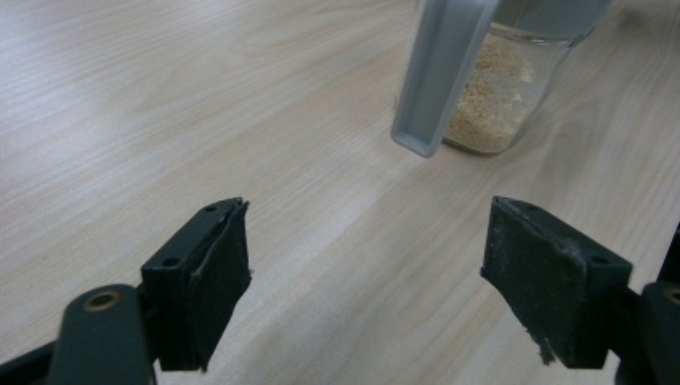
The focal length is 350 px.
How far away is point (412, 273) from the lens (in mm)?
142

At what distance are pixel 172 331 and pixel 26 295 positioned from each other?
0.341ft

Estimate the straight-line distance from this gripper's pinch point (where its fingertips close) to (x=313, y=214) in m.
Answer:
0.048

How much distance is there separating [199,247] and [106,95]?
0.177m

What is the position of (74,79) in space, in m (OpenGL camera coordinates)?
(-0.156, 0.067, -0.203)

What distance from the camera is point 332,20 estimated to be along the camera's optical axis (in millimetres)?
268

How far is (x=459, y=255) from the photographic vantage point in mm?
148

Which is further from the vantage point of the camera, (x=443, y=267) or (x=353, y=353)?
(x=443, y=267)

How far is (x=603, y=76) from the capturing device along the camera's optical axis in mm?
244

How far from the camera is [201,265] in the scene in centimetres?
6.8

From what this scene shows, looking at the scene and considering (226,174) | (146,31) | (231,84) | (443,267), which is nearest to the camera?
(443,267)

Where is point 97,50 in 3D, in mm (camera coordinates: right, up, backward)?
(-157, 92, -222)

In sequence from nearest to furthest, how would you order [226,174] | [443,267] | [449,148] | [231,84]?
[443,267], [226,174], [449,148], [231,84]

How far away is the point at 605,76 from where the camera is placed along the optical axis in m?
0.244

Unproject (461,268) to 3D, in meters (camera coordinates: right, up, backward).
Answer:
(0.050, -0.032, -0.145)

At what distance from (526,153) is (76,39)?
291 mm

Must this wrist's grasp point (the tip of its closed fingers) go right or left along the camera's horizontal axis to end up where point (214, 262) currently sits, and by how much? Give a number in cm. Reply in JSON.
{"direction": "left", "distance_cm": 3.6}

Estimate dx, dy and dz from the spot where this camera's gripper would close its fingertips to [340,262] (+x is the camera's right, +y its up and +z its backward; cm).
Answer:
(-0.9, -2.1, -3.0)

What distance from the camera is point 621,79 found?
9.56 inches

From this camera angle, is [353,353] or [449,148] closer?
[353,353]

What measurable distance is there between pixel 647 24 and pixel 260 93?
0.337 meters

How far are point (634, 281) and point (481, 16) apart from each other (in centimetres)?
12.4

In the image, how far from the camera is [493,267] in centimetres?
9.6

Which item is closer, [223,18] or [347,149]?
[347,149]

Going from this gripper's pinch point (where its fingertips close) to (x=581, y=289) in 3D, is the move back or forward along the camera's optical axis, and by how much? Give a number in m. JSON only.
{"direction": "back", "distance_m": 0.049}

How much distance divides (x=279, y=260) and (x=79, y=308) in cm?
8.5

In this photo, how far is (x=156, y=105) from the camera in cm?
19.4
